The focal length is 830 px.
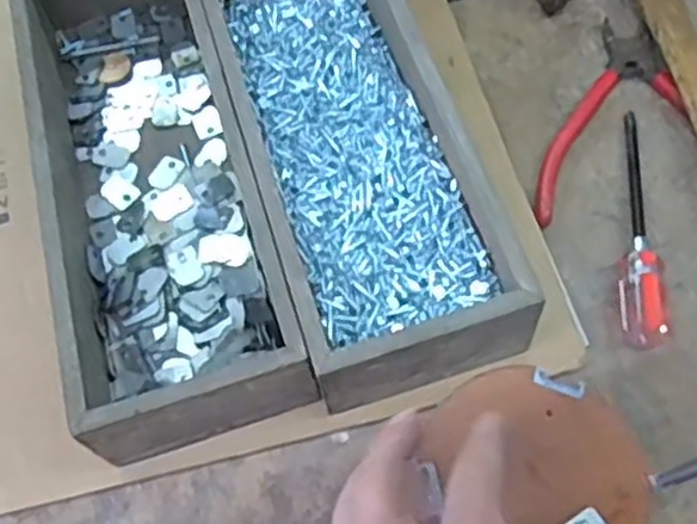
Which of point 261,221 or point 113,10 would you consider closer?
point 261,221

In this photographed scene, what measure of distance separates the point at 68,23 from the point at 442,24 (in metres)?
0.229

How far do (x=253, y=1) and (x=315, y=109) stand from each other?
0.095 meters

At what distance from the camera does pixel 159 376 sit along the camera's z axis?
1.262 ft

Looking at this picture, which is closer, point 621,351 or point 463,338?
point 463,338

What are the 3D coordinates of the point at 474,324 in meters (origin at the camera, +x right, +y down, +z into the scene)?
(0.052, 0.025, 0.346)

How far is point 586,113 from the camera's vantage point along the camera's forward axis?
462mm

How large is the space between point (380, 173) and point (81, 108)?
0.185 meters

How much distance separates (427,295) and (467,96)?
0.147 metres

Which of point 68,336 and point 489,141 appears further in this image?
point 489,141

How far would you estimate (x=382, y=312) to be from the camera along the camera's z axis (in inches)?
14.91

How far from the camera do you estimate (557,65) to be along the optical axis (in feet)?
1.592

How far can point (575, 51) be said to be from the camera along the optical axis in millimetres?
490

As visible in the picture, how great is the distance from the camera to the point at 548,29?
500 mm

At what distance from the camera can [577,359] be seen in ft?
1.315

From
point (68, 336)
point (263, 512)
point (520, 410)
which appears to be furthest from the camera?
point (263, 512)

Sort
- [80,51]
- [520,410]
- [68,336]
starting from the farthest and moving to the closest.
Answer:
1. [80,51]
2. [68,336]
3. [520,410]

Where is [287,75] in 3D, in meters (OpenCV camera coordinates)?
(-0.034, -0.102, 0.449)

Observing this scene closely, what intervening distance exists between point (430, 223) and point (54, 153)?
0.617 feet

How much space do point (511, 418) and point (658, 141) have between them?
230mm

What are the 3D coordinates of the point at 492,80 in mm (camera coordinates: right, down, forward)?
(85, -107, 486)

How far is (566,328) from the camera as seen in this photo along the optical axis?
0.406 m

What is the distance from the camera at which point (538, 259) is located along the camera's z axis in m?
0.422
